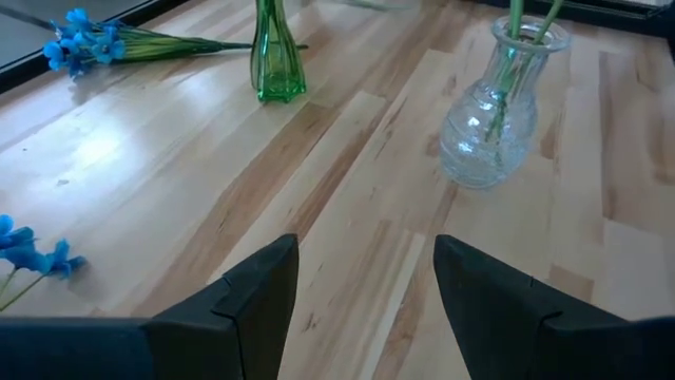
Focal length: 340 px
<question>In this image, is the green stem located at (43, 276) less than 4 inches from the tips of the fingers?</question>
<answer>no</answer>
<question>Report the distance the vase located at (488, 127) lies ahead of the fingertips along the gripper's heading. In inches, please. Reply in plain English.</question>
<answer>Moving straight along its axis, the tool tip reaches the level of the vase located at (488, 127) after 6.9 inches.</answer>
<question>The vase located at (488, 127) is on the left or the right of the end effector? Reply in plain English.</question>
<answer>Relative to my fingers, the vase located at (488, 127) is on my right.</answer>
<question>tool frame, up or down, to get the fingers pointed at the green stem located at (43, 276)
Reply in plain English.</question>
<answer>To aim directly at the green stem located at (43, 276), the end effector must shift, in its own frame, down.</answer>
